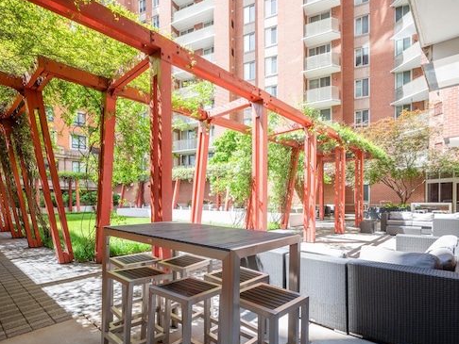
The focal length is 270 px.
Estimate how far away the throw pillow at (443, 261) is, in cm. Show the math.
Edges: (437, 248), (454, 270)
Real size ≈ 25.7 cm
Size in pixels = √((454 - 437)² + (270 - 248)²) = 28 px
Distance = focal length · real size / size in pixels = 270 · 25.7 / 28 = 247.8 cm
